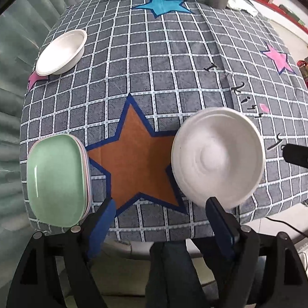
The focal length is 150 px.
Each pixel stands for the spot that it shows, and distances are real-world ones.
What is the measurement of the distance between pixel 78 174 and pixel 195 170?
177mm

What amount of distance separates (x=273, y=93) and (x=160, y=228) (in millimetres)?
385

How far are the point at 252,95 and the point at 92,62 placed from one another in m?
0.34

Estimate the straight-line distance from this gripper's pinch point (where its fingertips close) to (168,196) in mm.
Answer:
96

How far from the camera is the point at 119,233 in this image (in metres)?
0.21

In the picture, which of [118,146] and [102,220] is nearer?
[102,220]

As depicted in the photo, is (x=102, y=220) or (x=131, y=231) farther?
(x=131, y=231)

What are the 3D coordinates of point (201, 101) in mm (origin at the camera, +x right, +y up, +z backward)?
(82, 92, -233)

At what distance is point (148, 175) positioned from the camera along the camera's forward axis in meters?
0.22

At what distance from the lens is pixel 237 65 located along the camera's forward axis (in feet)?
0.79

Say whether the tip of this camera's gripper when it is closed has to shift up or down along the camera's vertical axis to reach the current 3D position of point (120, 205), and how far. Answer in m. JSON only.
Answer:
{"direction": "down", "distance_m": 0.042}

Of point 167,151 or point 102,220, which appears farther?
point 167,151

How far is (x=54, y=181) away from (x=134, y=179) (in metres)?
0.14

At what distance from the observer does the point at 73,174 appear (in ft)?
0.65

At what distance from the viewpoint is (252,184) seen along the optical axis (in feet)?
0.57

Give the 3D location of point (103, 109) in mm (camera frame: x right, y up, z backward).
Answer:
(-87, 77, -232)

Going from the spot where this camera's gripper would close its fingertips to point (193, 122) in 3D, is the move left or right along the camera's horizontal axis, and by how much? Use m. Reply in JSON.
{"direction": "right", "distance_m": 0.045}

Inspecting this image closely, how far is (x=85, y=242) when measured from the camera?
2.51 inches

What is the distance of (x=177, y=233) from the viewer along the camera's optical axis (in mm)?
212

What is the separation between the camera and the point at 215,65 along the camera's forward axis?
0.24 metres

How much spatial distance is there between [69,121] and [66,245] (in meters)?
0.23

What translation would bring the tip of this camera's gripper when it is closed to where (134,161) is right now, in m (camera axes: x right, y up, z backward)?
(-0.037, 0.028, -0.096)

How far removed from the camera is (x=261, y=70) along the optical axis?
0.24 metres

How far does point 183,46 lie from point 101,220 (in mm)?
328

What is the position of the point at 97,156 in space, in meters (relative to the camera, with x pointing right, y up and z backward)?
(-0.093, -0.004, -0.225)
